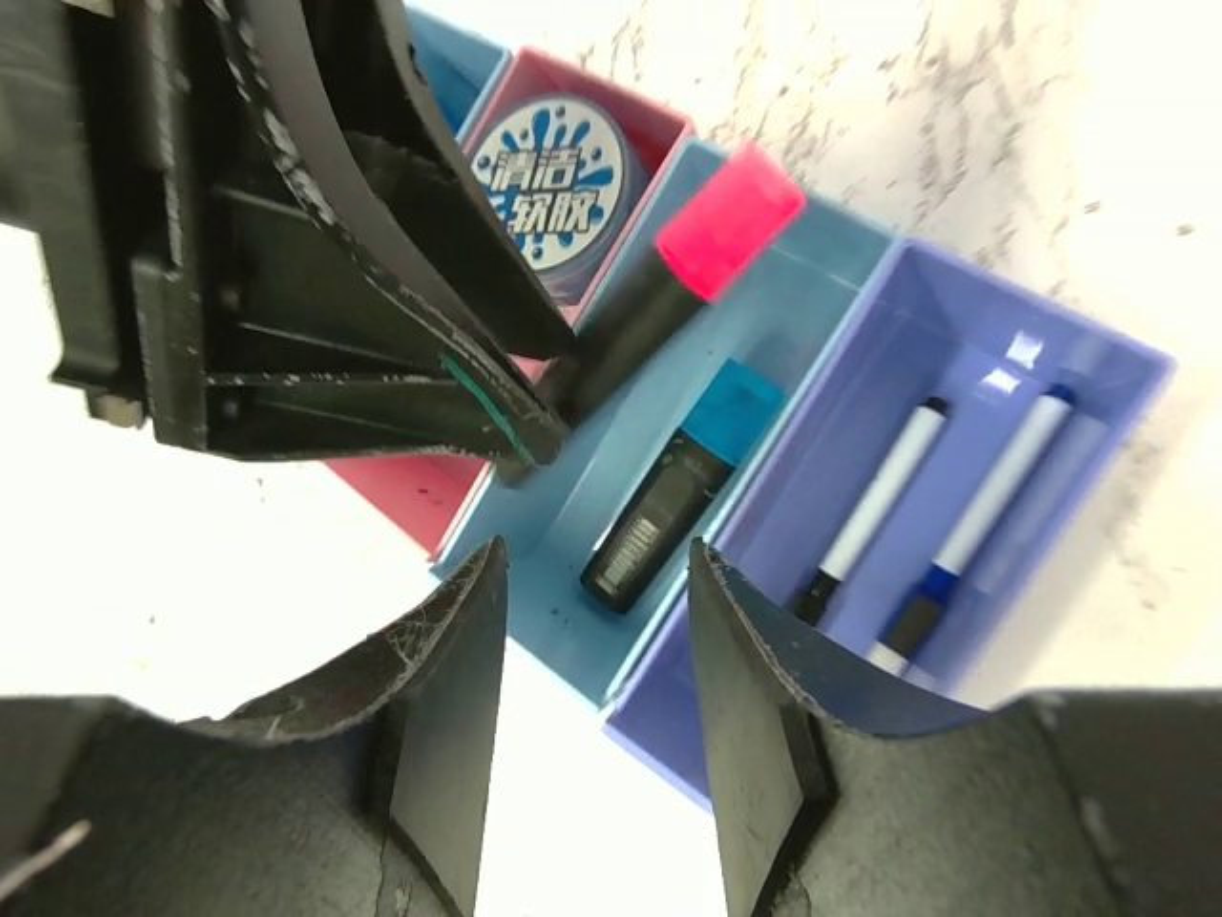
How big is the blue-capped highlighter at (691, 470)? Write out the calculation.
Actual size ≈ 10.4 cm
Opposite edges: (599, 599), (759, 376)
Apparent size = √((759 - 599)² + (599 - 376)²) = 274 px
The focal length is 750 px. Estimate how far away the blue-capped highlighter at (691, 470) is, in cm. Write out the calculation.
Depth = focal length × actual size / apparent size = 750 × 10.4 / 274 = 28.5 cm
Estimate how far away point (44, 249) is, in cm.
12.3
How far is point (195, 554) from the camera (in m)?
0.390
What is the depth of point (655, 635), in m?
0.227
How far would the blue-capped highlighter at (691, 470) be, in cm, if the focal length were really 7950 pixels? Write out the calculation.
Depth = focal length × actual size / apparent size = 7950 × 10.4 / 274 = 301.8 cm
